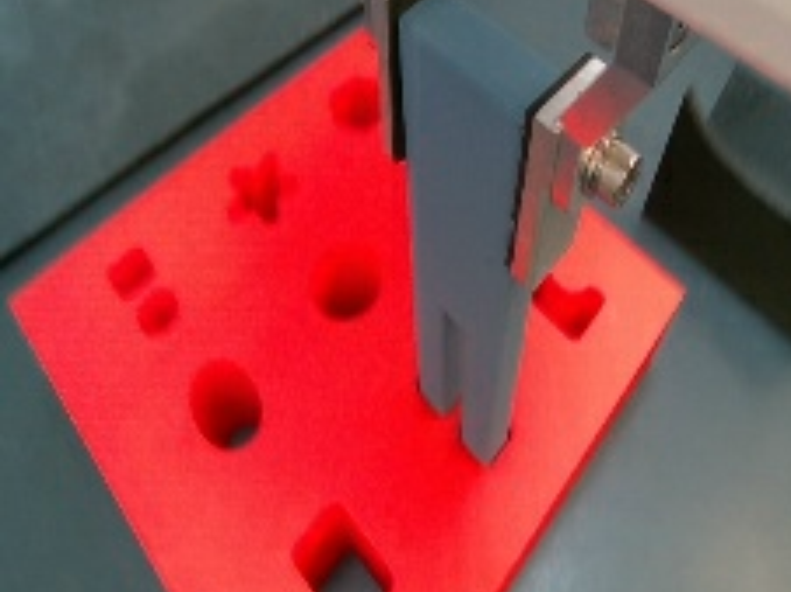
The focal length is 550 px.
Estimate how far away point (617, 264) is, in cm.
26.8
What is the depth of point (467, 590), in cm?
20.2
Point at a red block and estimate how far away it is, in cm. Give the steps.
Pixel: (309, 460)
Edges: (100, 228), (523, 552)
Apparent size = sqrt((523 - 100)^2 + (552 - 228)^2) = 533 px
Physical size: about 23.3 cm
Depth = focal length * physical size / apparent size = 550 * 23.3 / 533 = 24.0 cm
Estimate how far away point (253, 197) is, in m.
0.30
